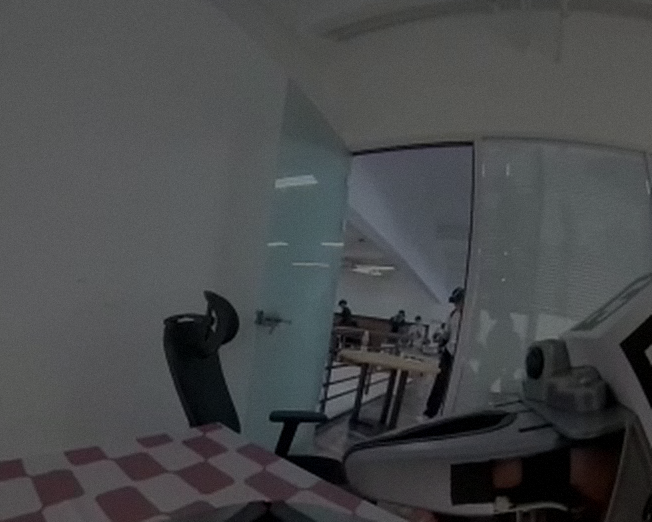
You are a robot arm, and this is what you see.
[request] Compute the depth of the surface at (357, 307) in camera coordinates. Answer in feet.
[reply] 12.0 ft.
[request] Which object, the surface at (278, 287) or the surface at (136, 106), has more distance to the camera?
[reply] The surface at (278, 287).
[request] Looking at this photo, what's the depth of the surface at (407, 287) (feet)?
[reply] 11.5 ft.
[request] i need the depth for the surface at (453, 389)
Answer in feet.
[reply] 5.8 ft.
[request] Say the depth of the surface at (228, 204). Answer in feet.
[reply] 4.6 ft.
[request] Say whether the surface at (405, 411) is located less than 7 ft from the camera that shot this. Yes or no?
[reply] No.
